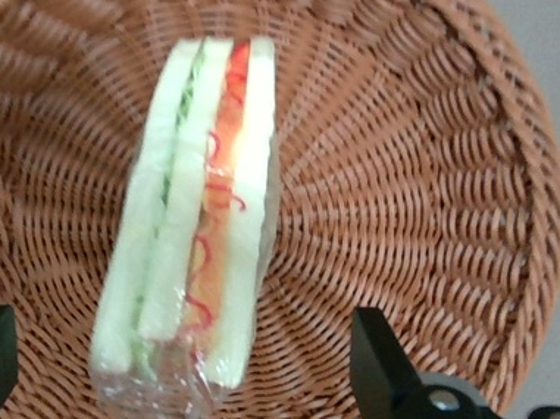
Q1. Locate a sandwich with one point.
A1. <193, 221>

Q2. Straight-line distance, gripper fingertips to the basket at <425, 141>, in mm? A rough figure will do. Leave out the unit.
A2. 169

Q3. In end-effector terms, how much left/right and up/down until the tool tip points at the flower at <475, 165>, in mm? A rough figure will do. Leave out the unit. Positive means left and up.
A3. Not found.

